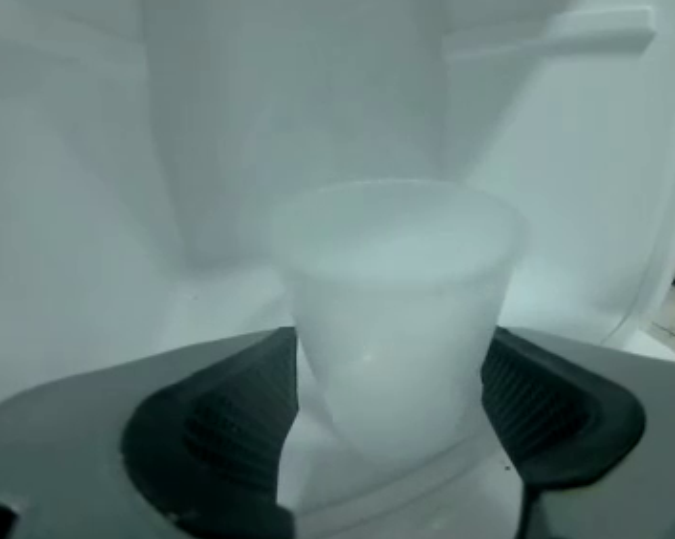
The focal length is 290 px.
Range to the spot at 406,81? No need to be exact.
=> 16 cm
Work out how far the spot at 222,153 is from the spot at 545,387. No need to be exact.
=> 19 cm
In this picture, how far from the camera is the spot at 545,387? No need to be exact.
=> 6 cm
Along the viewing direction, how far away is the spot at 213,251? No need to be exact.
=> 20 cm
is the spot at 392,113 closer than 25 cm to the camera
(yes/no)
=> yes
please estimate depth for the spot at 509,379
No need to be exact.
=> 8 cm
